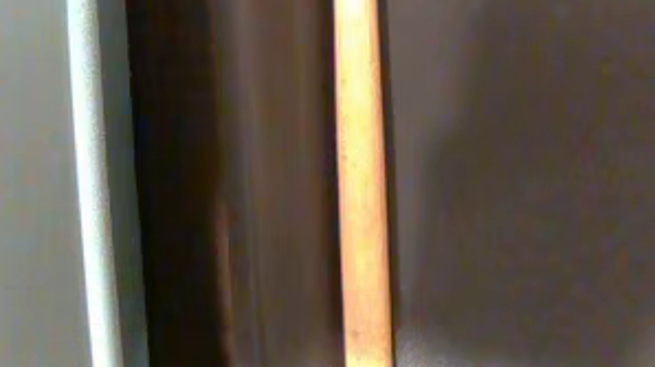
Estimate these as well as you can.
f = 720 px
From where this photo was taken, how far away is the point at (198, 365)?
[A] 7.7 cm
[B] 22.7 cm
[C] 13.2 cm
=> C
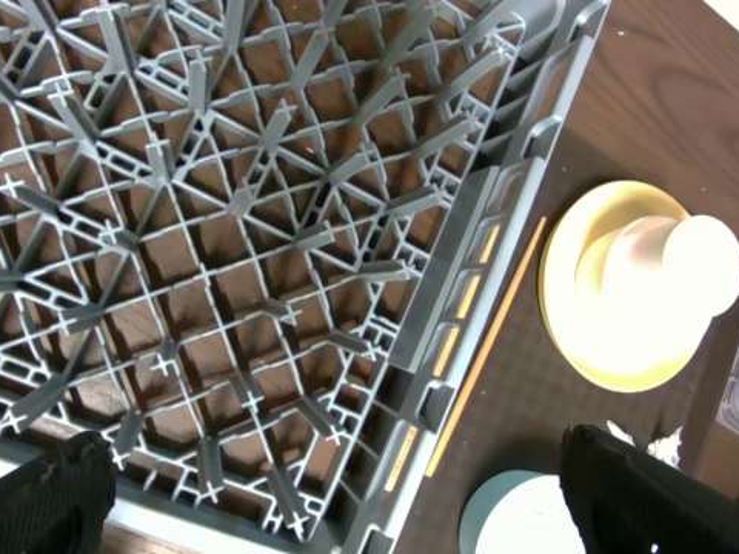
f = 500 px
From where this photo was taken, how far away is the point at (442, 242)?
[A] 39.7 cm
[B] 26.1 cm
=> A
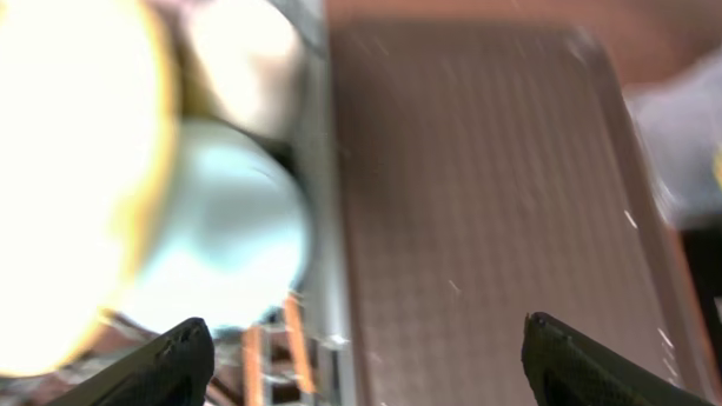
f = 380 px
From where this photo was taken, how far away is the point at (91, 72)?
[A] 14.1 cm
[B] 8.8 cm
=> A
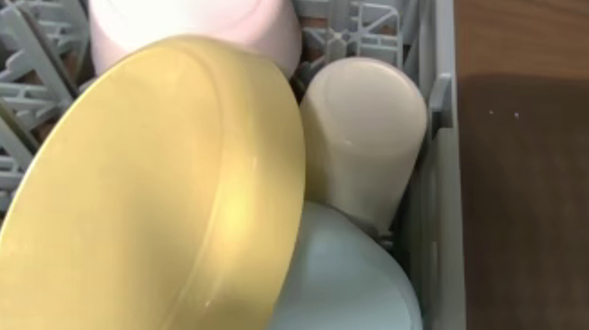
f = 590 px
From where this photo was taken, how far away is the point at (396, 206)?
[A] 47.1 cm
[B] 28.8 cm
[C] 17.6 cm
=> B
